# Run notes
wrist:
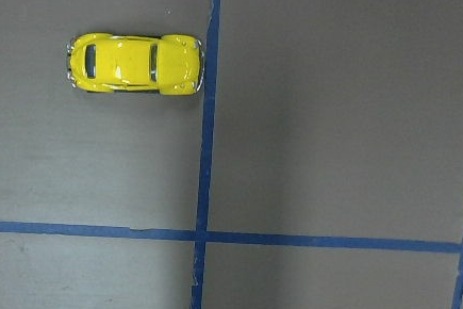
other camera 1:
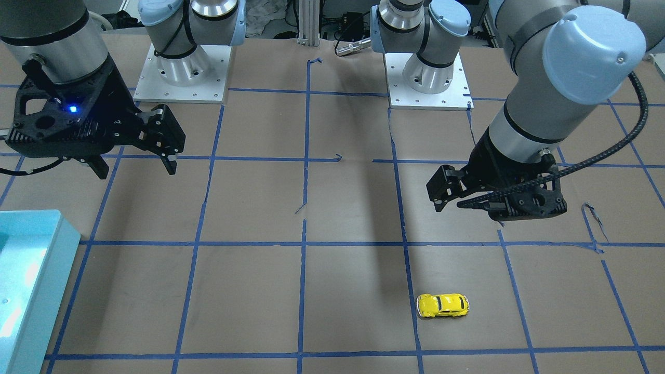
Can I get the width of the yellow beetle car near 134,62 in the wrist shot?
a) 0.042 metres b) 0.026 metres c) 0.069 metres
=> a)
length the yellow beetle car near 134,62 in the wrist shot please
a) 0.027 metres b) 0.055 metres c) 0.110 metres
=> c)
